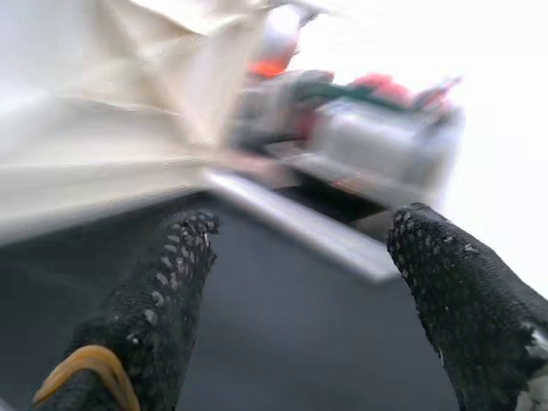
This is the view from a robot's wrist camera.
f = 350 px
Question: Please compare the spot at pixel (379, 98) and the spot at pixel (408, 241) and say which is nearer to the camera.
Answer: The spot at pixel (408, 241)

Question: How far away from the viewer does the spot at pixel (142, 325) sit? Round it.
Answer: 6cm

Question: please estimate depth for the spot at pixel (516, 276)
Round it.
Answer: 7cm

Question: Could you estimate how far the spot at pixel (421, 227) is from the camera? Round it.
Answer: 9cm

